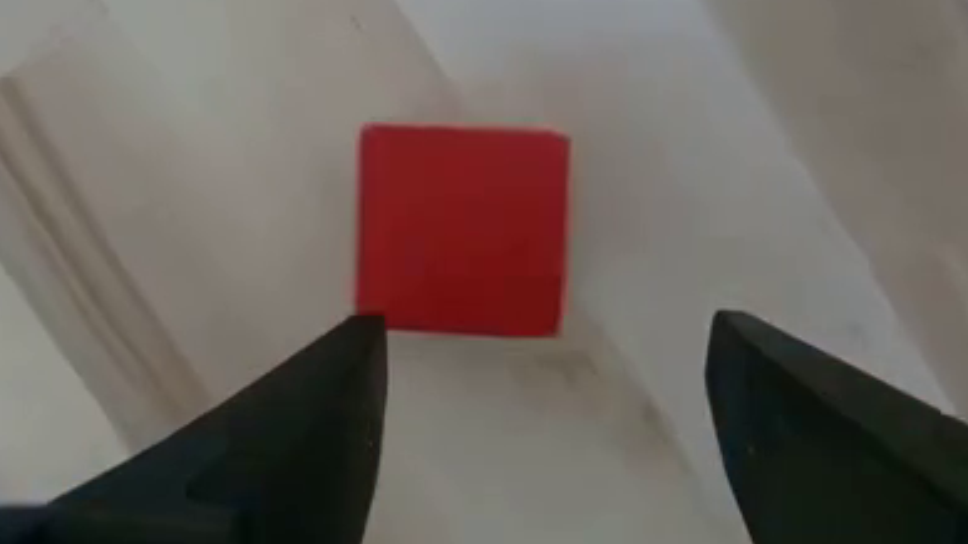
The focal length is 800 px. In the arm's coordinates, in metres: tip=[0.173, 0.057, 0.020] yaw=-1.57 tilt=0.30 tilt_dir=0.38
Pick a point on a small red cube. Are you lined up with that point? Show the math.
Small red cube: at (462, 232)
Where the gripper would land: (551, 339)
Gap right in the picture ≈ -0.013 m
Gap up in the picture ≈ 0.015 m
Picture right, in the arm's axes = (cos(yaw), sin(yaw)) = (cos(-1.57), sin(-1.57)) = (0.001, -1.000)
Picture up, in the arm's axes = (-sin(yaw), cos(yaw)) = (1.000, 0.001)
Move = gap right · picture right + gap up · picture up = -0.013 · (0.001, -1.000) + 0.015 · (1.000, 0.001) = (0.015, 0.013) m
New position = tip + move = (0.173, 0.057) + (0.015, 0.013) = (0.188, 0.070) m
Distance to move = √(0.015² + 0.013²) = 0.01985 m
Lined up (within 0.02 m)? 0.01985 < 0.02, so yes
